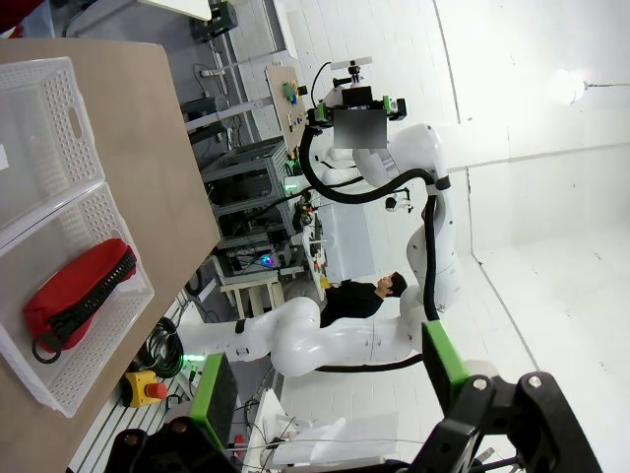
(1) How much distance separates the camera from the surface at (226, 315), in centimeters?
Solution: 294 centimeters.
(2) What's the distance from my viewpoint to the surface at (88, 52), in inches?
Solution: 21 inches.
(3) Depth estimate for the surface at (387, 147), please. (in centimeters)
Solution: 69 centimeters.
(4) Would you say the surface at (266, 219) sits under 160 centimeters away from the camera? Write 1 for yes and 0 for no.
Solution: 0
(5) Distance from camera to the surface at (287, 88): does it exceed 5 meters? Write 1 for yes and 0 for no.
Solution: 0
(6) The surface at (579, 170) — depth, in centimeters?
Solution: 356 centimeters.
